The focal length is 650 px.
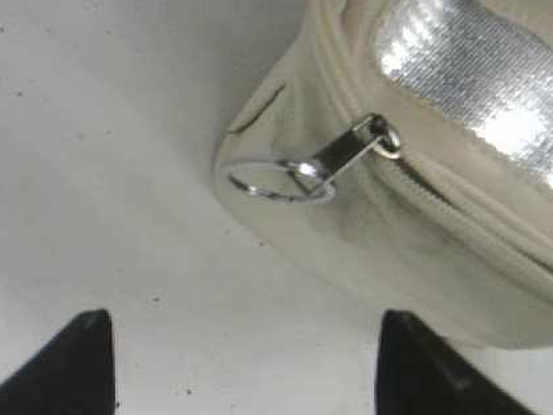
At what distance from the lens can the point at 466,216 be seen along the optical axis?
0.524ft

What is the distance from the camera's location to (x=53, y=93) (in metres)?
0.280

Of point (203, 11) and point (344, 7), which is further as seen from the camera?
point (203, 11)

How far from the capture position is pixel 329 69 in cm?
15.7

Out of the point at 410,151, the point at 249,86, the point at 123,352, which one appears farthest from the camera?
the point at 249,86

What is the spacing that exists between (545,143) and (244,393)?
0.162 m

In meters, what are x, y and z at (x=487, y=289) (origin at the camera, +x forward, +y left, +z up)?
(0.178, -0.055, -0.021)

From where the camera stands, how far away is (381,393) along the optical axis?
0.119 m

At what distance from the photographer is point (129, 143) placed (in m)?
0.284

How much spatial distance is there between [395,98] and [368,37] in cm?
1.7

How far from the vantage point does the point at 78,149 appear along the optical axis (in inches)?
10.91

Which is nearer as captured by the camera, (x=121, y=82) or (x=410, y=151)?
(x=410, y=151)

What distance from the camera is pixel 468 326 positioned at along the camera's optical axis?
20.6cm

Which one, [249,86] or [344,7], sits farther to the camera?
[249,86]

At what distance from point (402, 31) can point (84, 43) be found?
17.3 centimetres

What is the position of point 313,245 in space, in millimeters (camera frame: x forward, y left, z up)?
(228, -13, -13)

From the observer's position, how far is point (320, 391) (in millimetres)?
284

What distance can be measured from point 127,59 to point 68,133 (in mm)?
45

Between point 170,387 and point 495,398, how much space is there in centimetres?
19.6

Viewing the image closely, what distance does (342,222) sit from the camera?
7.55 inches

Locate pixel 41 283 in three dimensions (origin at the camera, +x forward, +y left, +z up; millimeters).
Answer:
(261, 95, -31)

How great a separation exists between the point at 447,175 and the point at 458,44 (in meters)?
0.036

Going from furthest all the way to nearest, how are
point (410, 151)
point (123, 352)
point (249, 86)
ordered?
point (249, 86) > point (123, 352) > point (410, 151)
